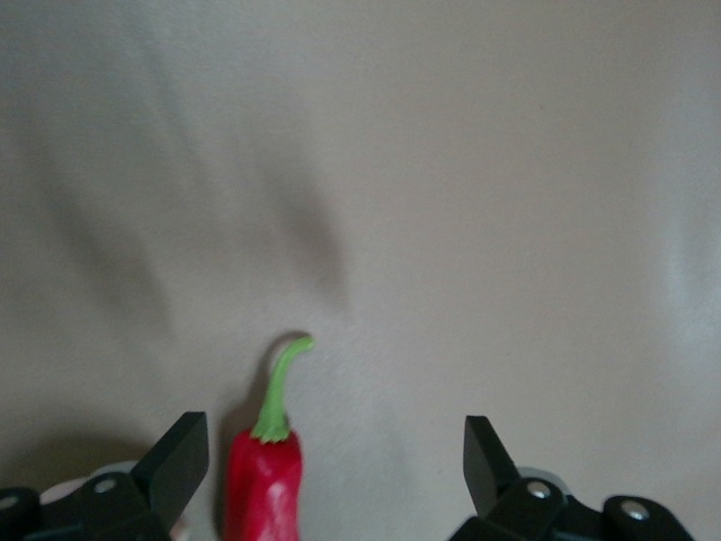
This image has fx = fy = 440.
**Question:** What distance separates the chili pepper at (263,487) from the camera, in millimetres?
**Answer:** 193 millimetres

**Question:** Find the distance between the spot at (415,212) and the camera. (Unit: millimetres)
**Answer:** 230 millimetres

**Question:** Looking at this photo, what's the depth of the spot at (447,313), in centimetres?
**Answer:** 24.6 centimetres

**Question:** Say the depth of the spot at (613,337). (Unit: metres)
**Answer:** 0.289 metres

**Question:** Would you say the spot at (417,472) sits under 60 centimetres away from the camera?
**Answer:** yes

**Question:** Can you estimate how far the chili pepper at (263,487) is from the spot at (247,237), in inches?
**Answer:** 4.5 inches

